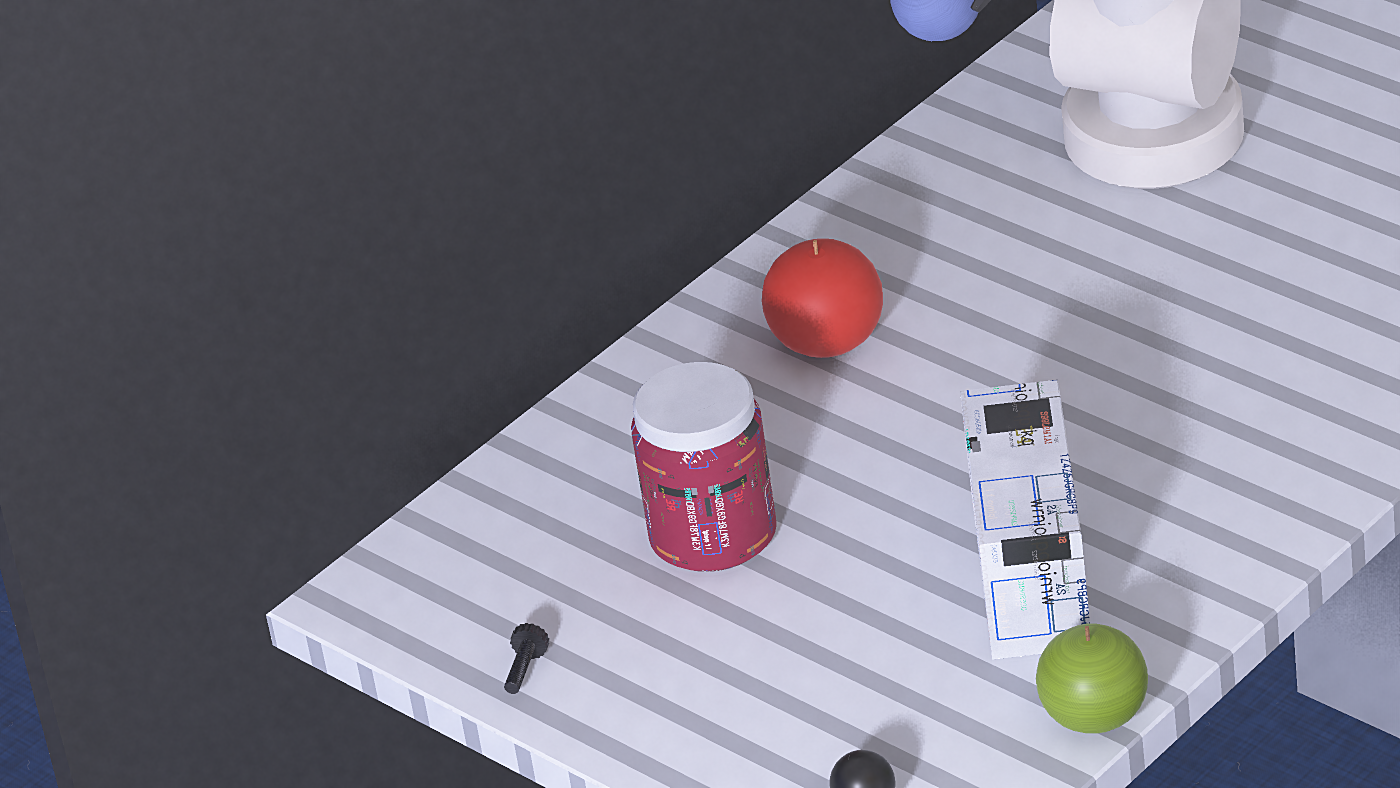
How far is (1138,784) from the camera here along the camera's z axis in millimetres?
4375

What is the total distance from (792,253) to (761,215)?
0.584 metres

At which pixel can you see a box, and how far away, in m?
[1024, 515], 3.164 m

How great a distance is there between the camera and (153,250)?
11.494ft

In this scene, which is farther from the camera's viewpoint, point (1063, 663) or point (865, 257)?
point (865, 257)

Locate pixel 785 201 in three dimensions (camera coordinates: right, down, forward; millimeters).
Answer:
(67, -151, 4041)

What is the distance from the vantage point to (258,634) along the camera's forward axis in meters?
3.729

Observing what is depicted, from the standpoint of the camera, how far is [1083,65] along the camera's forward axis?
3.542 m

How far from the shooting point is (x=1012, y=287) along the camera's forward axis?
350.3cm

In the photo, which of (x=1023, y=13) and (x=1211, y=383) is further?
(x=1023, y=13)

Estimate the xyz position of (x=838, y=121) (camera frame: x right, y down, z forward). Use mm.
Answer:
(109, -215, 4058)

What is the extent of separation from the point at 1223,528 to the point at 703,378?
344mm

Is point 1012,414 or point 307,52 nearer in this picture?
point 1012,414

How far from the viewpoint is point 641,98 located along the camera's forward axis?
385.6cm

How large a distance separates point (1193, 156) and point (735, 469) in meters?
0.487

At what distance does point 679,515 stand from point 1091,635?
0.302 meters

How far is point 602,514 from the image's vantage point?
3363 mm

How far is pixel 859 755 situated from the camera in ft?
10.140
